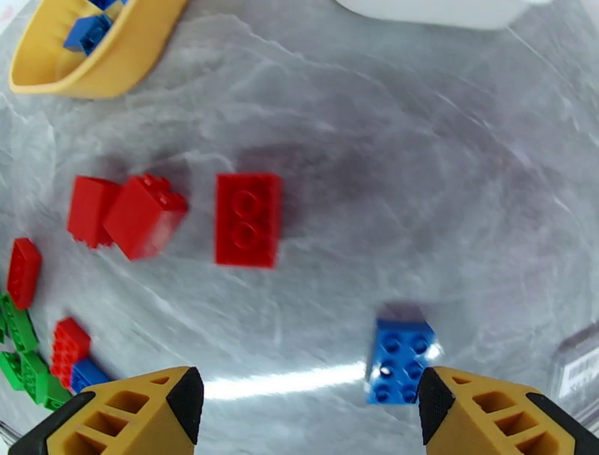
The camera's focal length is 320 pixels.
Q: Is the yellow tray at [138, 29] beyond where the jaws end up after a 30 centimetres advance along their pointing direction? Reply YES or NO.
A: NO
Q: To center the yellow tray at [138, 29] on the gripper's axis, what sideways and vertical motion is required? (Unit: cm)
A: left 10.4 centimetres / up 12.8 centimetres
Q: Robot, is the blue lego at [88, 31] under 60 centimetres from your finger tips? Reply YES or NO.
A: YES
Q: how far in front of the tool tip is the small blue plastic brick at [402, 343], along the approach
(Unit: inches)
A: 2.0 inches
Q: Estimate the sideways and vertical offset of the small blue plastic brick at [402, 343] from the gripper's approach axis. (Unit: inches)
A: right 1.9 inches / down 1.5 inches
